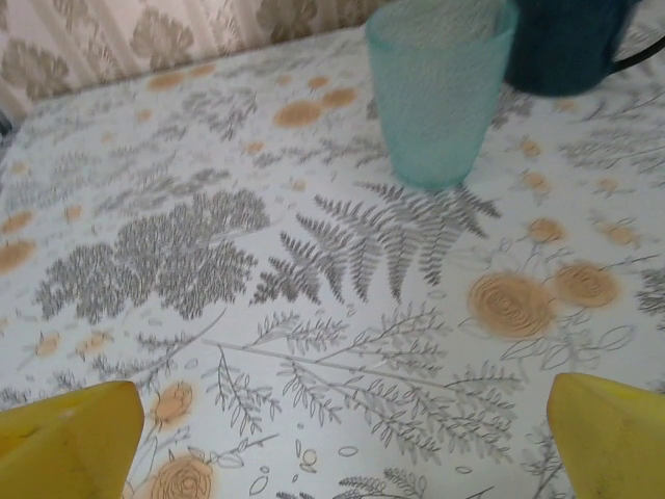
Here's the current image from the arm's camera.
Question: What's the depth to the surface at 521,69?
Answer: The distance between the lens and the surface at 521,69 is 31.4 cm.

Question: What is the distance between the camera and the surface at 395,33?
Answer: The surface at 395,33 sits 22.3 cm from the camera.

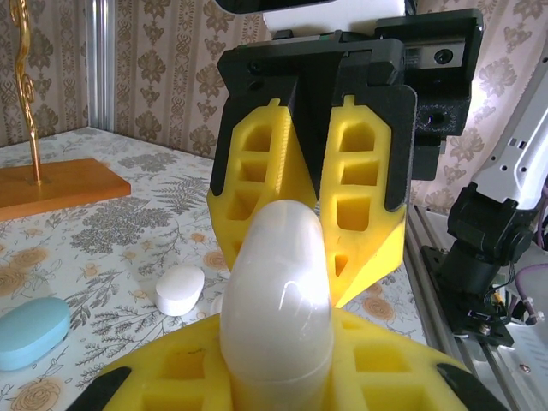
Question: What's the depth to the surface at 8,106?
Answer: The distance between the lens and the surface at 8,106 is 58.6 cm.

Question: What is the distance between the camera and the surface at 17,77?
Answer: The surface at 17,77 sits 41.2 cm from the camera.

